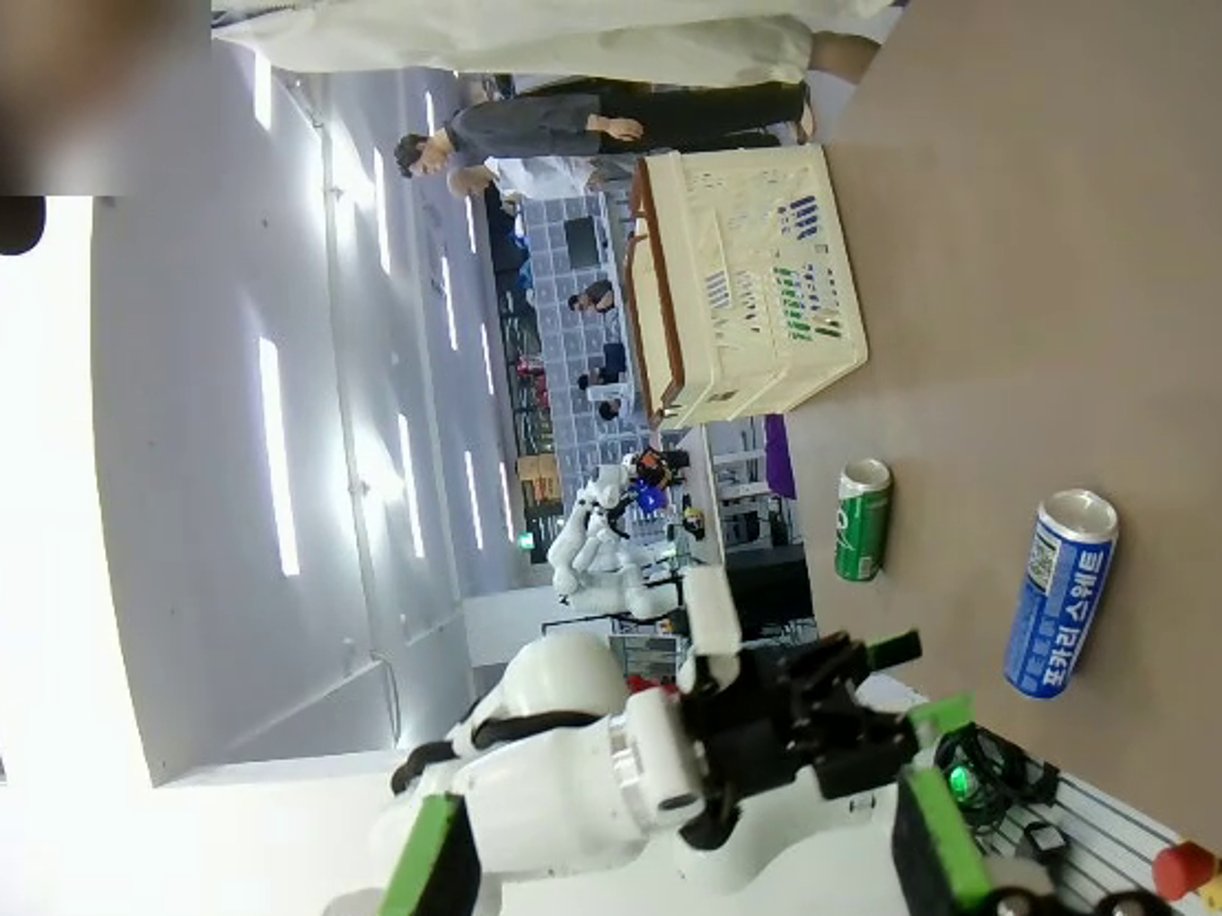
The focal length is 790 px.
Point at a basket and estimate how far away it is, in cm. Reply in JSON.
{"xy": [747, 322], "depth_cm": 77.1}
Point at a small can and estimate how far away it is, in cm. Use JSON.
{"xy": [866, 483], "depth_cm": 81.4}
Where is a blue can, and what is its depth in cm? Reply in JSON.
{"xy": [1075, 527], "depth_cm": 41.0}
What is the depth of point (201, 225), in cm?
247.8
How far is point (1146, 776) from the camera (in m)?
0.397
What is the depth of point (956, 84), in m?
0.472
